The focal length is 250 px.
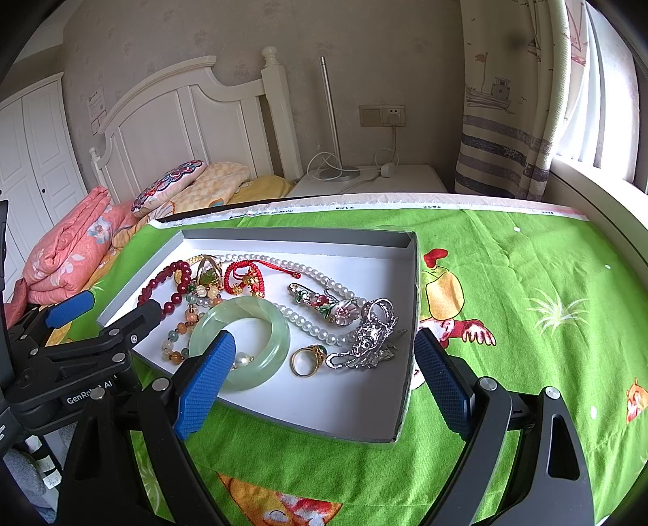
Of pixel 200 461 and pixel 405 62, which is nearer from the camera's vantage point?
pixel 200 461

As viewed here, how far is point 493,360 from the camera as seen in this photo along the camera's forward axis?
131 mm

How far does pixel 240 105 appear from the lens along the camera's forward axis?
0.810 m

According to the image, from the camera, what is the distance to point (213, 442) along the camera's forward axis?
0.116 meters

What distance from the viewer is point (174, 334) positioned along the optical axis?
18.2 cm

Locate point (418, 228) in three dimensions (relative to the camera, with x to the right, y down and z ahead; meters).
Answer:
(0.105, -0.045, 0.266)

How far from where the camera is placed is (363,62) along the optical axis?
66.6 cm

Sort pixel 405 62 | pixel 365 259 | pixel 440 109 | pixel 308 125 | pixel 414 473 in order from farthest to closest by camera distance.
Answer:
pixel 308 125 > pixel 440 109 > pixel 405 62 > pixel 365 259 > pixel 414 473

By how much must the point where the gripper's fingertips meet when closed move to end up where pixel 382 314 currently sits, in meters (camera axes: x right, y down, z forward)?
(0.035, -0.007, 0.029)

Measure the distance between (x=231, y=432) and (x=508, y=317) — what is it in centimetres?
21.3

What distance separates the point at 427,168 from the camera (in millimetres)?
839

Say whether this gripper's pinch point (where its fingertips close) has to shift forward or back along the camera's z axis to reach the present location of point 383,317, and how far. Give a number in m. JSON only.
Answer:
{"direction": "forward", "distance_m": 0.028}

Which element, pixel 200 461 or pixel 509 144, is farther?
pixel 509 144

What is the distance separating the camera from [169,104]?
815mm

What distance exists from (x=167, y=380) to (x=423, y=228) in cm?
27.0

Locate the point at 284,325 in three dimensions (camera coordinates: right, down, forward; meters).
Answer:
(-0.029, 0.039, 0.164)

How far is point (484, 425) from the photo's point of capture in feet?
0.156

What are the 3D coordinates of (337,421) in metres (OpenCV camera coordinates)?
(0.006, 0.087, 0.123)

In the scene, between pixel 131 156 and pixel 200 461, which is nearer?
pixel 200 461

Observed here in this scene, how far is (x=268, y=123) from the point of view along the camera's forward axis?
2.834ft

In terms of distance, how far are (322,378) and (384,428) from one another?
5.1 centimetres

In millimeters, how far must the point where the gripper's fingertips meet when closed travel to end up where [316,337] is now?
46

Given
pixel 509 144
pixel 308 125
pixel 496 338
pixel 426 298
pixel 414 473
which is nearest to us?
pixel 414 473

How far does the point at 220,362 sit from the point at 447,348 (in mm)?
138

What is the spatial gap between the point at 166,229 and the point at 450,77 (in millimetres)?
1005

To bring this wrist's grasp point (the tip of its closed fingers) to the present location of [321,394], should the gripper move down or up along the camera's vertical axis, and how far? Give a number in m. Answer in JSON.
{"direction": "down", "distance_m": 0.040}

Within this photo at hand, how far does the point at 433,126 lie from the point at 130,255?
1006 mm
